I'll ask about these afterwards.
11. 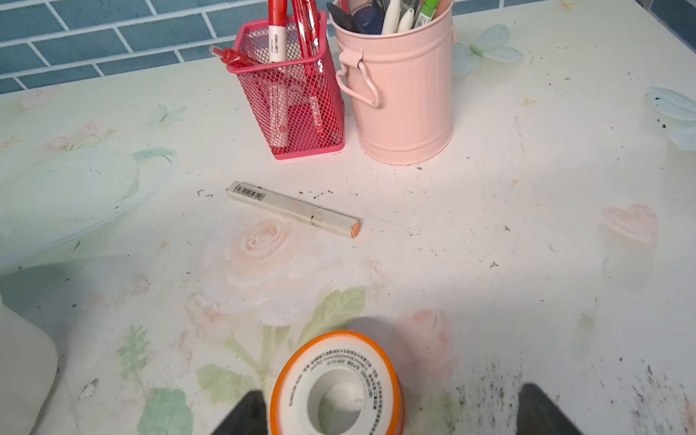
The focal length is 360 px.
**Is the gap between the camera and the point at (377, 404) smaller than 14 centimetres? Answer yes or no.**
no

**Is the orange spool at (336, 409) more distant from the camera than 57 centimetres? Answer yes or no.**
no

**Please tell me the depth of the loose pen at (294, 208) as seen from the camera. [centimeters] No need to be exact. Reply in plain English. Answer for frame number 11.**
The z-distance from the camera to the loose pen at (294, 208) is 32 centimetres.

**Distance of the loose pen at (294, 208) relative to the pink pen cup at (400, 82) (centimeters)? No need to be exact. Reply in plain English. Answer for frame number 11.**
distance from the pink pen cup at (400, 82) to the loose pen at (294, 208) is roughly 13 centimetres

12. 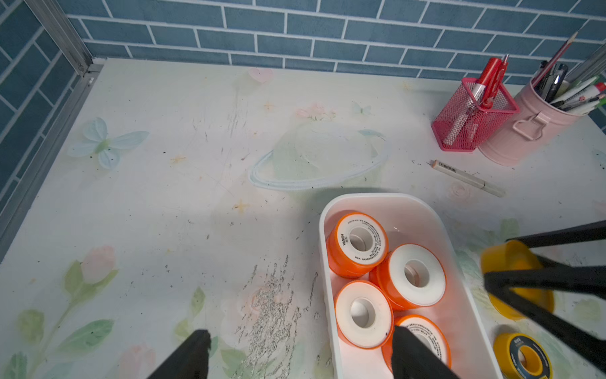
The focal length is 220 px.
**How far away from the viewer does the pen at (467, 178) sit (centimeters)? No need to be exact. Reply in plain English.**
The pen at (467, 178) has a depth from the camera of 42 centimetres.

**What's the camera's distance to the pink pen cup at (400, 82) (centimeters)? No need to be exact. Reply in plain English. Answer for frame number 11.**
The range from the camera to the pink pen cup at (400, 82) is 27 centimetres.

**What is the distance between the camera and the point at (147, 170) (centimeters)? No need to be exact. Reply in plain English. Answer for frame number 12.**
Judging by eye, the point at (147, 170) is 36 centimetres from the camera.

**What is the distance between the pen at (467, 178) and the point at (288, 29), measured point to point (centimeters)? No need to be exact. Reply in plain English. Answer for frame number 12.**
From the pen at (467, 178) to the point at (288, 29) it is 46 centimetres.

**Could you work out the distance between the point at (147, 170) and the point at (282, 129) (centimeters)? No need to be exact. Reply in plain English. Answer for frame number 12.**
Straight-line distance, the point at (147, 170) to the point at (282, 129): 24 centimetres.

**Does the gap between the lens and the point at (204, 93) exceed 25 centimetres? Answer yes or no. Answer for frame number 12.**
yes

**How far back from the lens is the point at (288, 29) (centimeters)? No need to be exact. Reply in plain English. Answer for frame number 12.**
The estimated depth of the point at (288, 29) from the camera is 50 centimetres.

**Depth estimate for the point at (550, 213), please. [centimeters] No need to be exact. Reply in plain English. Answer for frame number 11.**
The camera sees the point at (550, 213) at a depth of 27 centimetres.

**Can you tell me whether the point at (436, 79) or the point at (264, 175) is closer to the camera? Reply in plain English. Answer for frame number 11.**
Of the point at (436, 79) and the point at (264, 175), the camera is closer to the point at (436, 79).

